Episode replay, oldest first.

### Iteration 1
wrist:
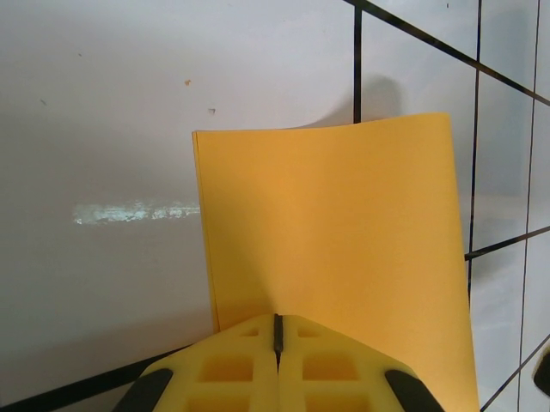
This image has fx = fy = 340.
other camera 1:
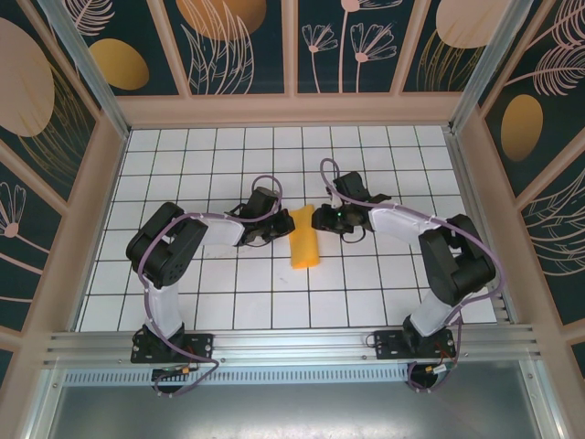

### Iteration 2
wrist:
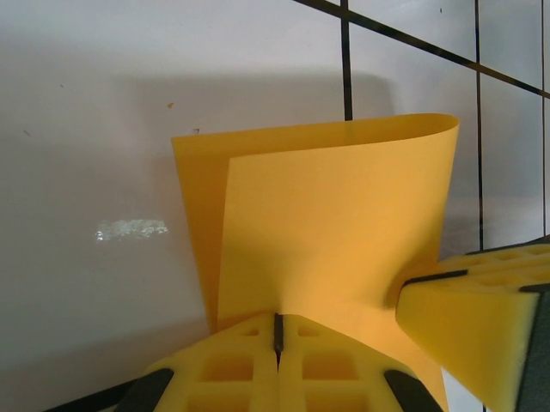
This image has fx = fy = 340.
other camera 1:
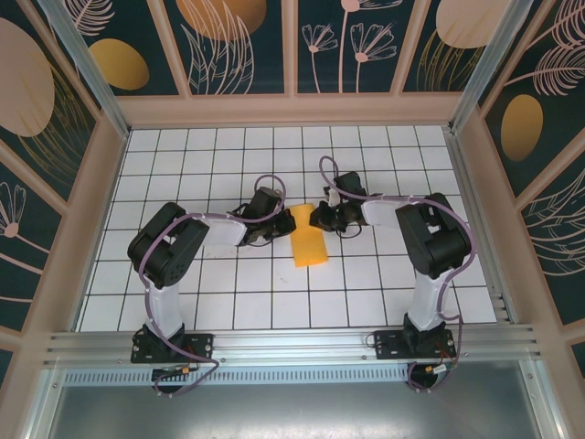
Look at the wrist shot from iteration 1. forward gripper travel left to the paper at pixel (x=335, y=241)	2.2 cm.
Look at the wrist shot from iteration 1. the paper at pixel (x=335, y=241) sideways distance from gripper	Right: 1.8 cm.
